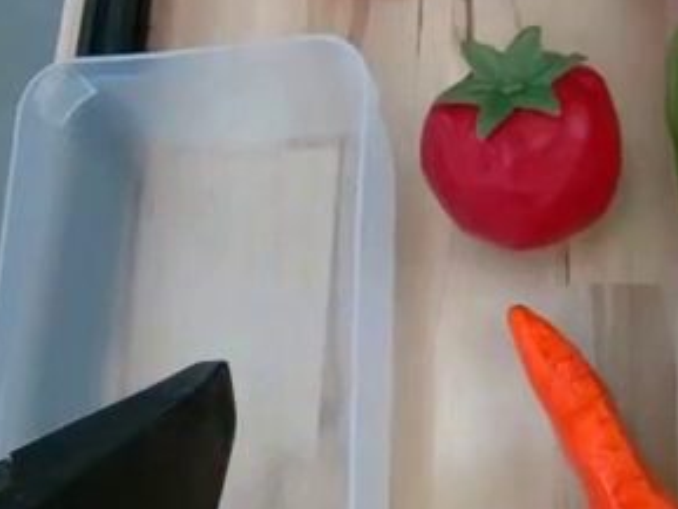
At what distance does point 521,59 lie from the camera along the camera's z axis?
0.791 feet

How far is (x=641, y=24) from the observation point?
29.1 cm

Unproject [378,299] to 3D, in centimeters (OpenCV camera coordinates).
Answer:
(1.5, 1.6, 27.5)

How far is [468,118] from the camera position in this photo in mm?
238

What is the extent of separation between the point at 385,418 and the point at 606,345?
0.084 metres

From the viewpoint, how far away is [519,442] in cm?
26.6

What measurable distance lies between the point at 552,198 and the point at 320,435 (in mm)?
127

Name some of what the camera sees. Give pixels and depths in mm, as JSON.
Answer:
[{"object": "carrot", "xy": [639, 503], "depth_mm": 224}]

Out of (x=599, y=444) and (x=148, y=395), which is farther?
(x=599, y=444)

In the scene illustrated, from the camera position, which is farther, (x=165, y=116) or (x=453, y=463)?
(x=165, y=116)

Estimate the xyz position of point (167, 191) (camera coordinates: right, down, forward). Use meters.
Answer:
(-0.070, -0.026, 0.333)

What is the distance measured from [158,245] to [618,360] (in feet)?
0.625

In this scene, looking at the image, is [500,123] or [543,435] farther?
[543,435]

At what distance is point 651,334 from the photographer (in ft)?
0.856

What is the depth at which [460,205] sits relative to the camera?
246 mm

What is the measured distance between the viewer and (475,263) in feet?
0.944

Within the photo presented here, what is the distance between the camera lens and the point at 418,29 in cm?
32.1

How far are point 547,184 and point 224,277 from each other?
14.3 centimetres
